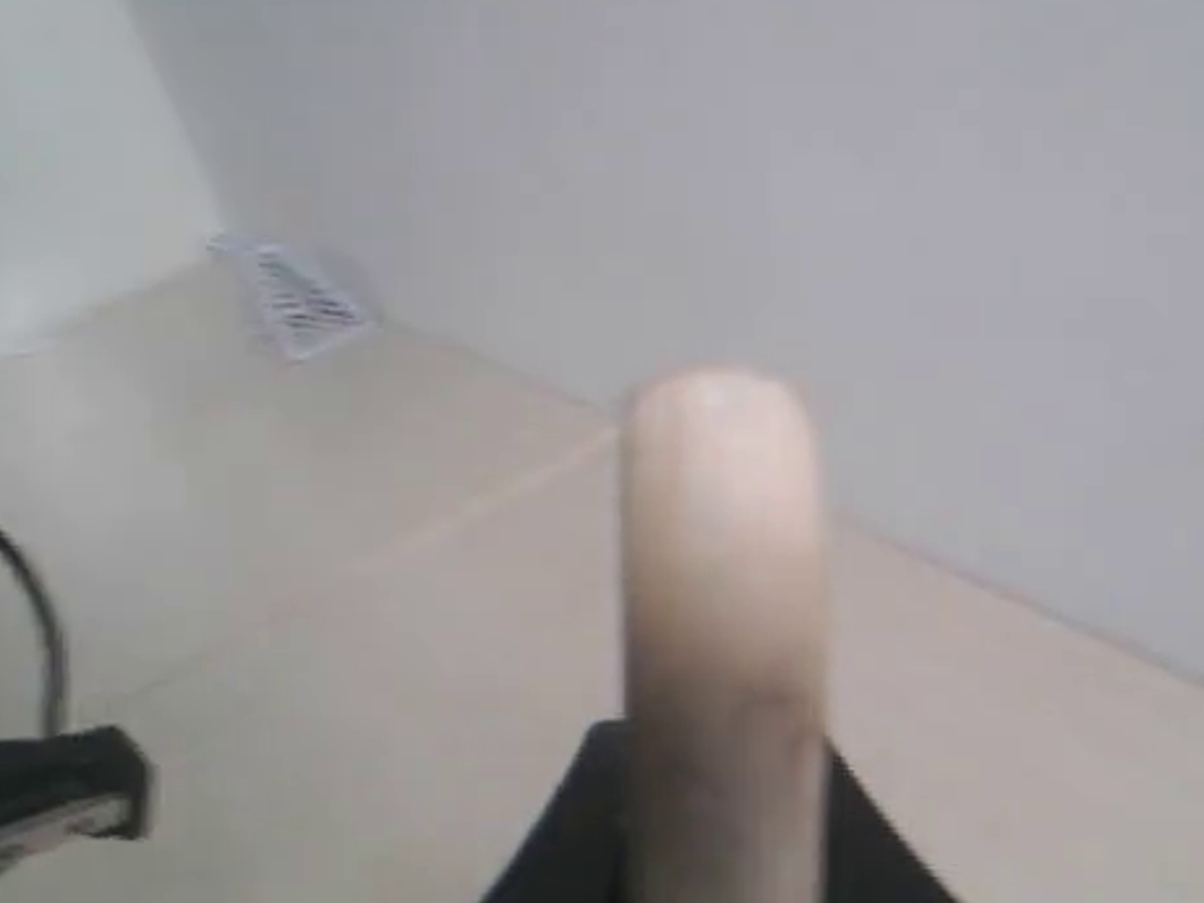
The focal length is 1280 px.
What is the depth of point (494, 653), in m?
0.70
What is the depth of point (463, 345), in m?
1.18
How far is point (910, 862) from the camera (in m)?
0.09
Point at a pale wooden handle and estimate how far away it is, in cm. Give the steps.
Position in the image: (724, 533)
Endpoints: (630, 751), (823, 751)
Span in the image = 823 − 630 = 193 px
Physical span ≈ 1.1 cm
Depth = focal length × physical span / span in the image = 1280 × 1.1 / 193 = 7.3 cm
